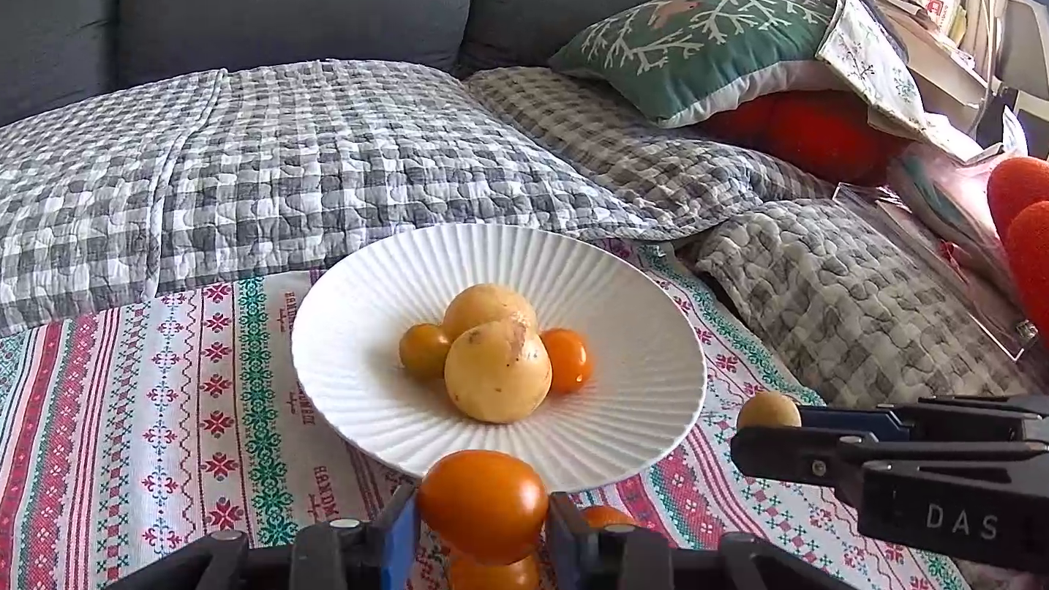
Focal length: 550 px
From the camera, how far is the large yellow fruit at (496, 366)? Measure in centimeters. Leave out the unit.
24.6
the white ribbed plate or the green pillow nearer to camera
white ribbed plate
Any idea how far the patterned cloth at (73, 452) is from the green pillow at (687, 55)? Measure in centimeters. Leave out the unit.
60.3
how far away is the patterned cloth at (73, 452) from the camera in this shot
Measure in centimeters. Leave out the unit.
22.9
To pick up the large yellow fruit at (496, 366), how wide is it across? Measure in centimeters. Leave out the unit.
4.9
